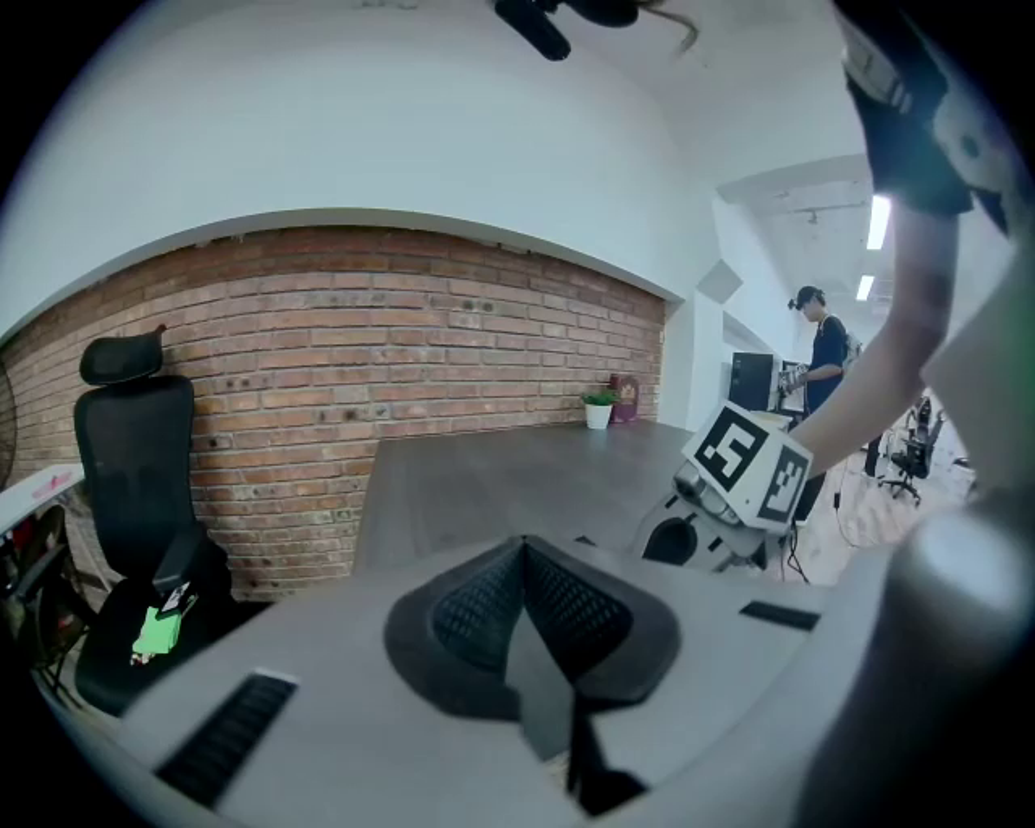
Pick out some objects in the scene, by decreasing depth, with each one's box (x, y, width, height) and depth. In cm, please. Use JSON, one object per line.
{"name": "dark red box", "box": [608, 374, 31, 50], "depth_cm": 107.6}
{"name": "potted green plant", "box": [582, 390, 36, 40], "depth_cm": 94.2}

